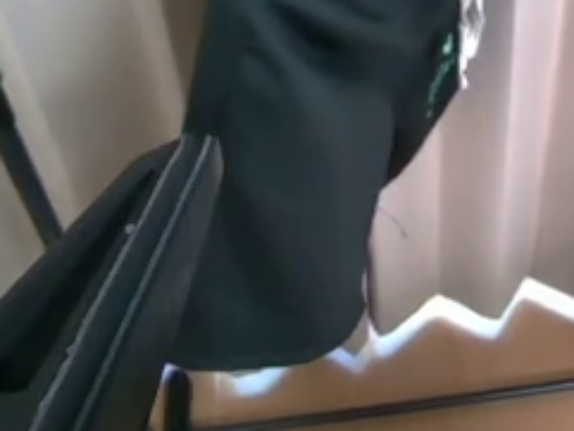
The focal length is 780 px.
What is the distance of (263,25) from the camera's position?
44.1cm

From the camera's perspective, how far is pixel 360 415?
1.31 metres

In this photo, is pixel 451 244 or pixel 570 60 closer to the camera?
pixel 570 60

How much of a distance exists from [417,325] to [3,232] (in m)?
0.70

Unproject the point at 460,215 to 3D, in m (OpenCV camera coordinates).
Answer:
(0.272, 0.000, 1.192)

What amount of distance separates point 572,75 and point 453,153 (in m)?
0.20

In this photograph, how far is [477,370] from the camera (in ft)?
4.43

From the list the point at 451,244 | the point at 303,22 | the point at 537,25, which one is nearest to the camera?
the point at 303,22

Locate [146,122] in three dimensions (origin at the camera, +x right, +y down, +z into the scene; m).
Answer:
(-0.171, -0.118, 1.028)

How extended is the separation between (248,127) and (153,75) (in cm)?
52.8

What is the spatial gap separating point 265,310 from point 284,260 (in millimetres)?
56

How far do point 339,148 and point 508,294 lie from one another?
91.4cm

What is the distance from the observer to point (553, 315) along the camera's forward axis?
55.43 inches

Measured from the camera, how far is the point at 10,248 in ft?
4.09

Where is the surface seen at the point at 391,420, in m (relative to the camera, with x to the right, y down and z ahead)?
(0.179, 0.344, 1.311)

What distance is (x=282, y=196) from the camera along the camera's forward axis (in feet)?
1.72

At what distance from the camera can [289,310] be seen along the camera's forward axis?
2.021 ft

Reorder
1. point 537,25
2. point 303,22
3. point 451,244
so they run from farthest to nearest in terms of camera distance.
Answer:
point 451,244 > point 537,25 > point 303,22

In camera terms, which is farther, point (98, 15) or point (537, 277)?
point (537, 277)

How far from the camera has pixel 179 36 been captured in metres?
0.93

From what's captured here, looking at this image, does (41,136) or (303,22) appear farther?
(41,136)

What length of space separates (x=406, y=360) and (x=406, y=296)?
13.1 cm

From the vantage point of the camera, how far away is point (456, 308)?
4.631 feet
